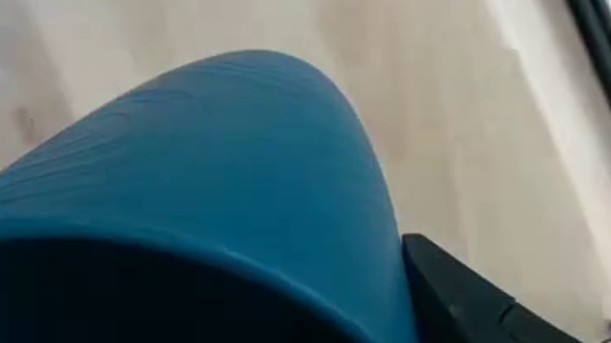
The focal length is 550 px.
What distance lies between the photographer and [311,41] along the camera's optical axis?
0.256 meters

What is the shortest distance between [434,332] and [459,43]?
207 millimetres

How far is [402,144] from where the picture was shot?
0.840 feet

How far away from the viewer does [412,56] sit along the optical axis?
25.7 centimetres

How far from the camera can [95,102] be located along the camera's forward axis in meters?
0.253

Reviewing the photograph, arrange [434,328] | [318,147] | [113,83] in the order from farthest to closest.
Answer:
[113,83] > [318,147] > [434,328]

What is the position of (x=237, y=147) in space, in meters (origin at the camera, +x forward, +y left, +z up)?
(0.084, 0.010, 0.004)

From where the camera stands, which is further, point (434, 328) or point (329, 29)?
point (329, 29)

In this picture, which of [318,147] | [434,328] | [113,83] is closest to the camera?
[434,328]

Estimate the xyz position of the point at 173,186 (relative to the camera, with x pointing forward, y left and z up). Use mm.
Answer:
(68, 16, -2)

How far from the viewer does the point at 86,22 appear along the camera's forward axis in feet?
0.828

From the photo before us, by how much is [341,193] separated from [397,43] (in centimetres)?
18.4

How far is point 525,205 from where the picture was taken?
0.257 meters

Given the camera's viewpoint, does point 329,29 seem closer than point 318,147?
No

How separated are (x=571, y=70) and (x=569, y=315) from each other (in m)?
0.225

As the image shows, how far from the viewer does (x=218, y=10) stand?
25.5 cm

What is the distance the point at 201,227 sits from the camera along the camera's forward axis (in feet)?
0.202

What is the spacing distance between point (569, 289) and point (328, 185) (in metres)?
0.218

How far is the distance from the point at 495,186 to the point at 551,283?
0.055 m

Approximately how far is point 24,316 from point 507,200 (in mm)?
212

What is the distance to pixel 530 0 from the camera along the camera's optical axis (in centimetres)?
40.7

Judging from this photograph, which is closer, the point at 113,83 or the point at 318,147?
the point at 318,147

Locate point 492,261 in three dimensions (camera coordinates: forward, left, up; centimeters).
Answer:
(25.6, -8.9, -4.3)
